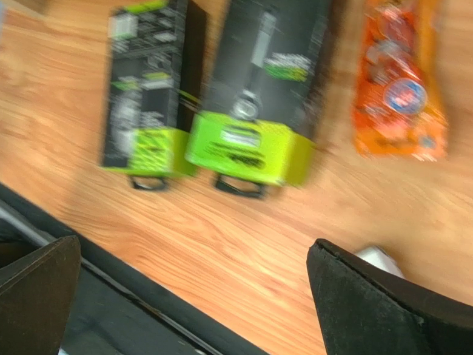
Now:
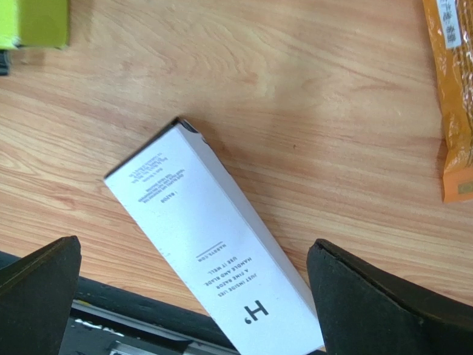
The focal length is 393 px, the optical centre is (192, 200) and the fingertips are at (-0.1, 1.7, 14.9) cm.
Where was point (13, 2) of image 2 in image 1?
[283, 160]
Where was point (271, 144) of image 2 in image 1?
[450, 276]
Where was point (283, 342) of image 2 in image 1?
out of view
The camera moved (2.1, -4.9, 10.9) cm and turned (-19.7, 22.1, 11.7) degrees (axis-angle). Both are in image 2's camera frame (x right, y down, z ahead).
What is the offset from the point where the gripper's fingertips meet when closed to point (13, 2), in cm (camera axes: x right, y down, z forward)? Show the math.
Same point in image 1: (283, 160)
Lens distortion: small
Corrected for the turn = (283, 160) rotated by (19.7, -22.1, -11.7) degrees = (104, 9)
Parallax in x = 104 − 13 = 91 px
Pixels from centre = 104 − 192 = -88 px
Depth = (focal length × move right − pixels from centre × move ahead) ÷ parallax = (393 × 2.1 − (-88) × 10.9) ÷ 91 = (825.3 − (-959.2)) ÷ 91 = 1784.5 ÷ 91 = 19.6 cm
Right of the camera = (x − centre x) × depth ÷ focal length = (13 − 192) × 19.6 ÷ 393 = -8.9 cm
Down from the camera = (y − centre y) × depth ÷ focal length = (2 − 200) × 19.6 ÷ 393 = -9.9 cm
From the fingertips = (right, down, depth) − fingertips = (-8.9, -9.9, 19.6) − (-0.1, 1.7, 14.9) = (-8.8, -11.6, 4.7) cm
Between the fingers? no
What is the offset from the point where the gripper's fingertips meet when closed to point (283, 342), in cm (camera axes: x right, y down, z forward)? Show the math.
Same point in image 1: out of view, so can't triangulate
Estimated depth ≈ 24.9 cm
Right of the camera = (x − centre x) × depth ÷ focal length = (283 − 192) × 24.9 ÷ 393 = 5.8 cm
Down from the camera = (y − centre y) × depth ÷ focal length = (342 − 200) × 24.9 ÷ 393 = 9.0 cm
From the fingertips = (right, down, depth) − fingertips = (5.8, 9.0, 24.9) − (-0.1, 1.7, 14.9) = (5.9, 7.3, 10.0) cm
Between the fingers? no
